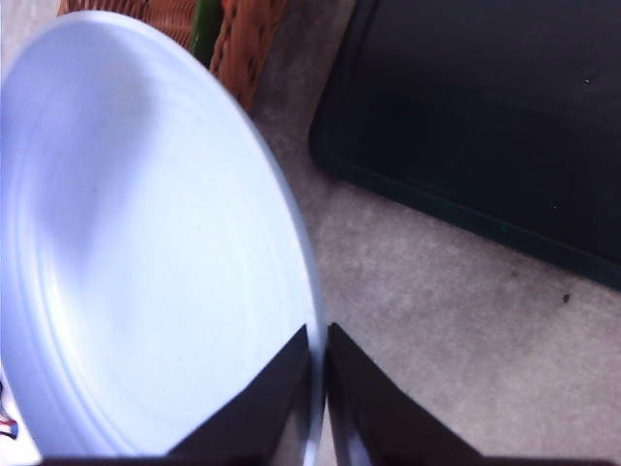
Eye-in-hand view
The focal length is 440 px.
camera to the basket near column 247, row 39 distance pls
Report lengths in inches. Answer: 10.1 inches
How long would a straight line from the point at column 225, row 17 to the basket near column 247, row 39 be, in inches? Answer: 0.7 inches
please estimate depth for the tray near column 484, row 126
Report lengths in inches. Answer: 8.8 inches
